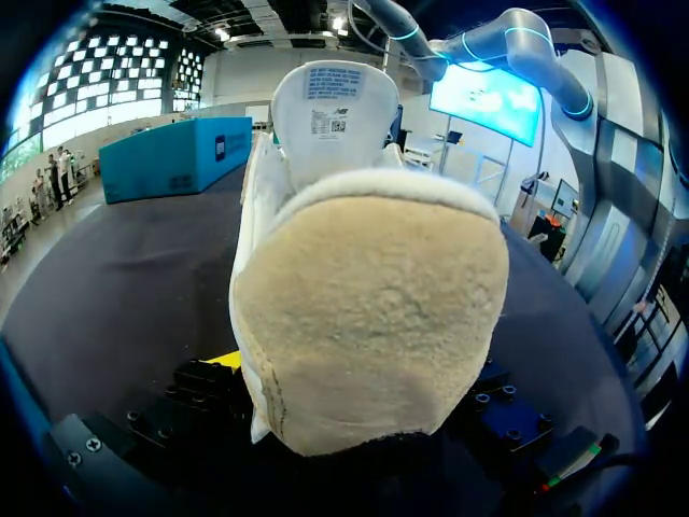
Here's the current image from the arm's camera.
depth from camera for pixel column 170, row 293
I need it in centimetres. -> ~14.9cm
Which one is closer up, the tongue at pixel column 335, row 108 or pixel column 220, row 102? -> the tongue at pixel column 335, row 108
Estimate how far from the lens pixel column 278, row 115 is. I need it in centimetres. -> ~8.9cm
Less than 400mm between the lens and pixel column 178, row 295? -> yep
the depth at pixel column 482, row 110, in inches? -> ~53.0in
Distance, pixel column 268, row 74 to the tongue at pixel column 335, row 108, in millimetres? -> ~5811mm
